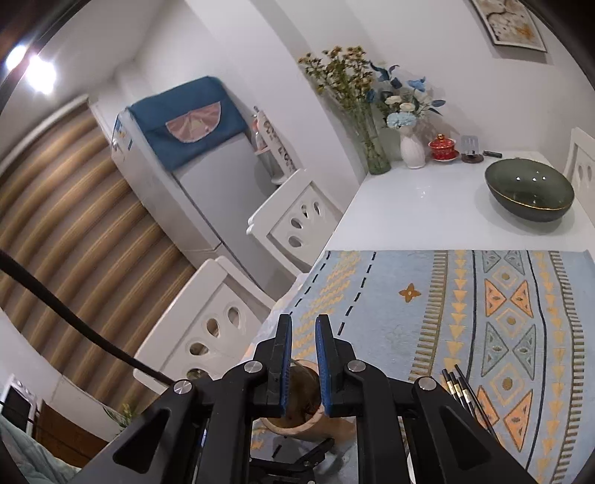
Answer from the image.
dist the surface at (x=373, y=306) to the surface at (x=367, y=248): 18 centimeters
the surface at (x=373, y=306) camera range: 41 centimeters
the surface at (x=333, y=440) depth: 21 centimeters
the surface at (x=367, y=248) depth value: 55 centimeters
